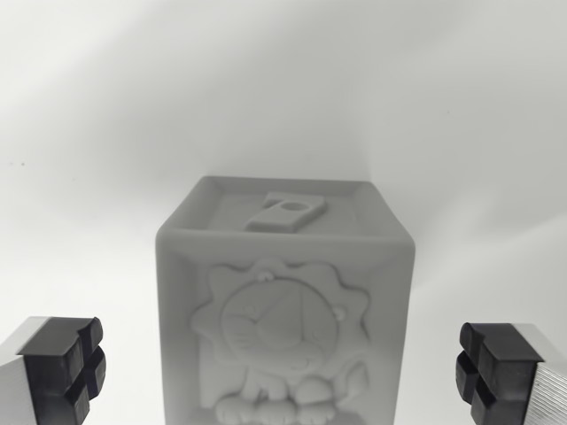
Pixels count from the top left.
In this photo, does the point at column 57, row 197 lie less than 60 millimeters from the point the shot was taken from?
Nope.
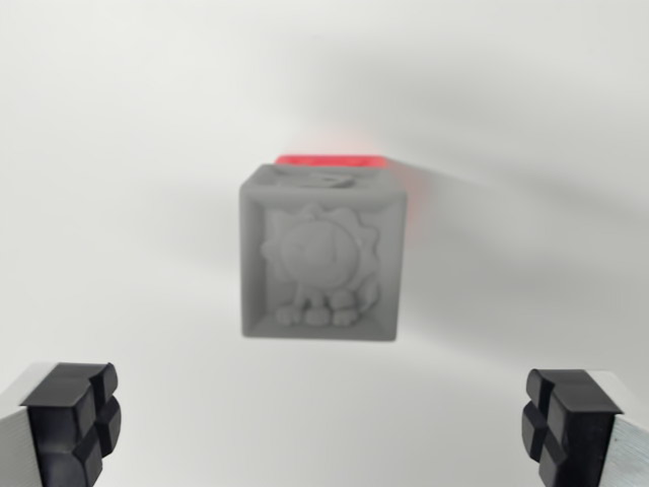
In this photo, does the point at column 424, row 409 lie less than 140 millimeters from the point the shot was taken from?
Nope.
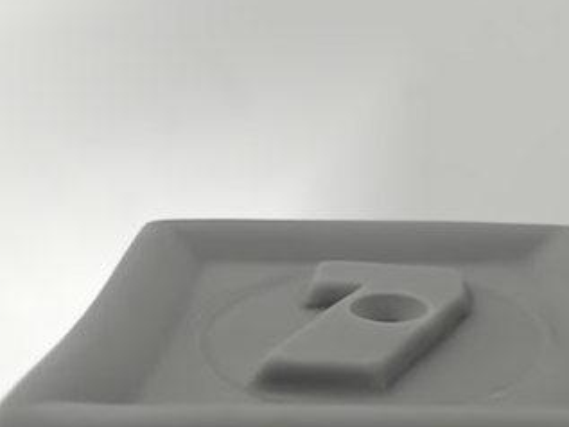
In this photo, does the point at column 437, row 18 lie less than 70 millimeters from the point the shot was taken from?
Nope.
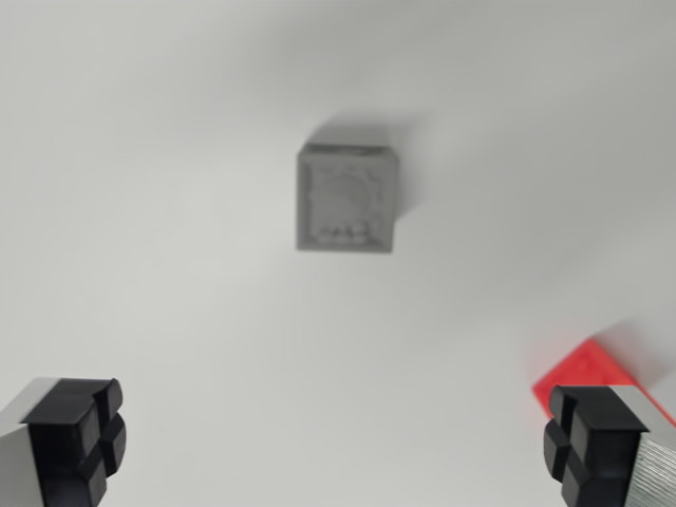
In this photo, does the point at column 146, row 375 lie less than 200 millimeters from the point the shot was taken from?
Nope.
